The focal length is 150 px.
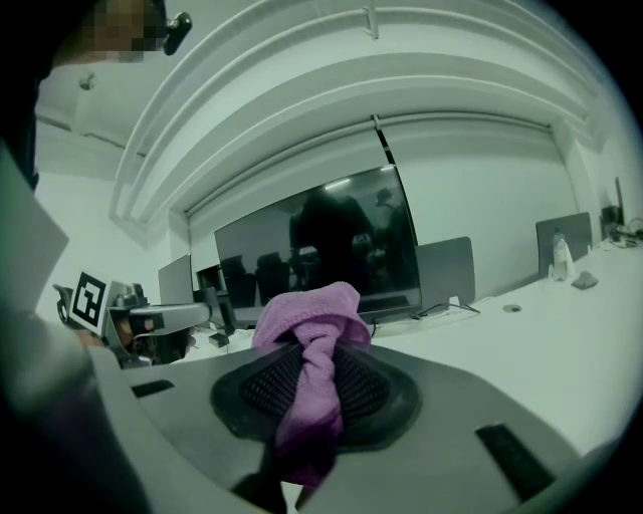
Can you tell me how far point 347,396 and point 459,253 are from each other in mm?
544

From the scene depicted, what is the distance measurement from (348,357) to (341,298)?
0.140ft

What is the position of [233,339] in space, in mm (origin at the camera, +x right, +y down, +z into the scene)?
(-382, 344, 567)

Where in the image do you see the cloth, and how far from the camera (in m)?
[312, 351], 0.095 m

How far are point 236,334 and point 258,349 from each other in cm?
69.1

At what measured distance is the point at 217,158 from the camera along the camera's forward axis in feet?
2.489

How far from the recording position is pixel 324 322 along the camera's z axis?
0.100 metres

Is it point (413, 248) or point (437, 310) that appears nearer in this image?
point (413, 248)

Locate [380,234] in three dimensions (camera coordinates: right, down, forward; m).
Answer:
(0.136, -0.061, 0.334)

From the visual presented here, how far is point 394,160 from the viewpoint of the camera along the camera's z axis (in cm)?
68.2

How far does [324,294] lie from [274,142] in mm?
1003

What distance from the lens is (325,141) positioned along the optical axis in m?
0.763

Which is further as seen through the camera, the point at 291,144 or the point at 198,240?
the point at 198,240

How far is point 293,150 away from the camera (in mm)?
797

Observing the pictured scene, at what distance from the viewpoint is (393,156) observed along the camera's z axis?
0.681 meters

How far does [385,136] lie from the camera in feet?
2.224

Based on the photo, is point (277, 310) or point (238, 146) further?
point (238, 146)

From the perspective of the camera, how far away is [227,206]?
99.6cm
